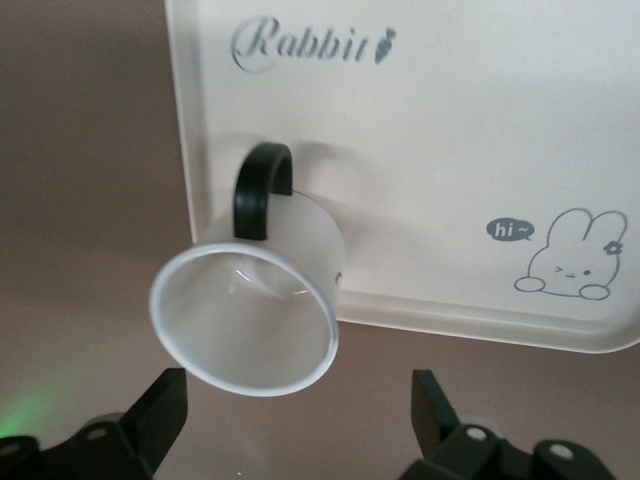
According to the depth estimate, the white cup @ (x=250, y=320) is 24.2 centimetres from the camera.
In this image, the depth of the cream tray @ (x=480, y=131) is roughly 21.0 centimetres.
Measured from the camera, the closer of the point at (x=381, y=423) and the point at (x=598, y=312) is the point at (x=598, y=312).
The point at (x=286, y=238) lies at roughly 18.9 centimetres from the camera.
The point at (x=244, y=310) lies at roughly 24.8 centimetres from the camera.
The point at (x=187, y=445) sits 39.6 centimetres from the camera.
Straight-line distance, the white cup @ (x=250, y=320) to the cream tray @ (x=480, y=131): 17.3 centimetres.
